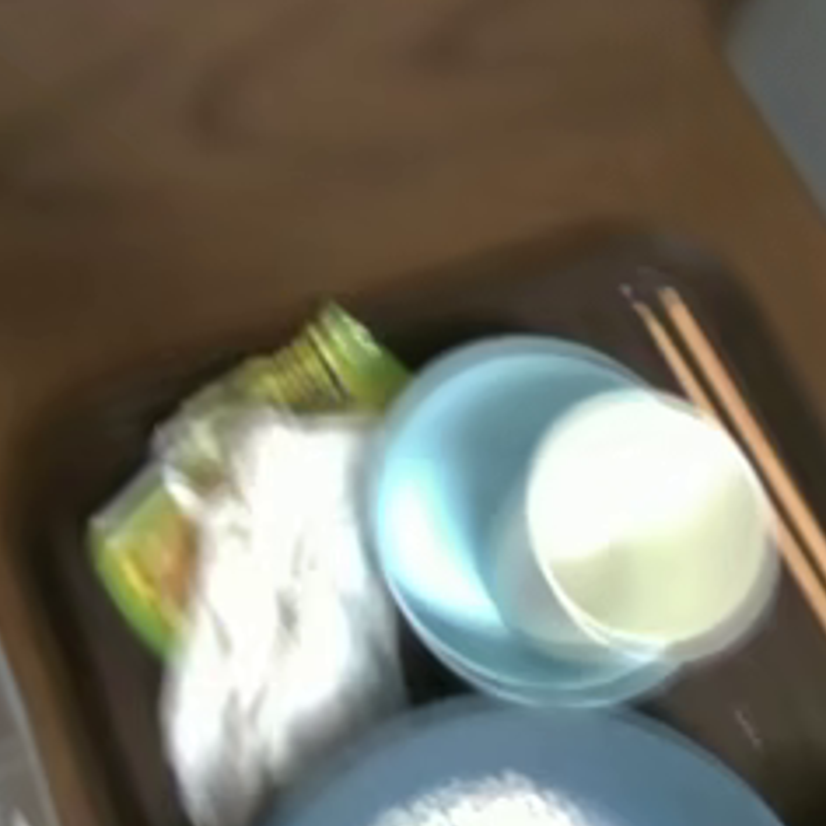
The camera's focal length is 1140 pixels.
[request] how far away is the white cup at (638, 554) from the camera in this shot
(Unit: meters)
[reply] 0.342
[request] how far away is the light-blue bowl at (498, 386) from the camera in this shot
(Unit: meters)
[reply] 0.400
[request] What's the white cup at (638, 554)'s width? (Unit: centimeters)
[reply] 8.3
